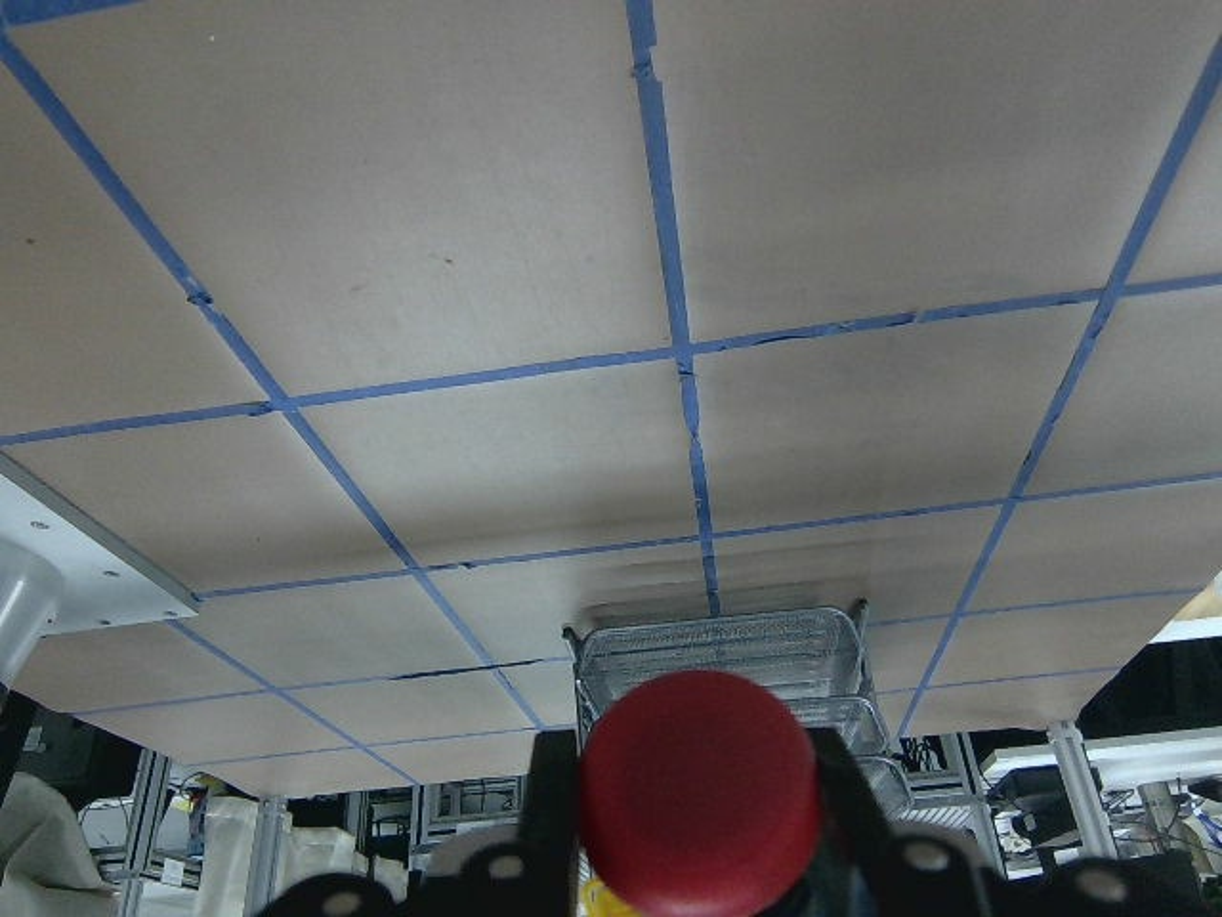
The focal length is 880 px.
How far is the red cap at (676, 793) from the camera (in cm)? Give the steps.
Physical span ≈ 3.5 cm
Endpoints: (581, 793), (816, 793)
Span in the image = 816 - 581 = 235 px
Distance = focal length × physical span / span in the image = 880 × 3.5 / 235 = 13.1 cm
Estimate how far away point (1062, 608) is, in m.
0.882
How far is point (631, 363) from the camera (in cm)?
51.8
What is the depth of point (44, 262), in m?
0.426
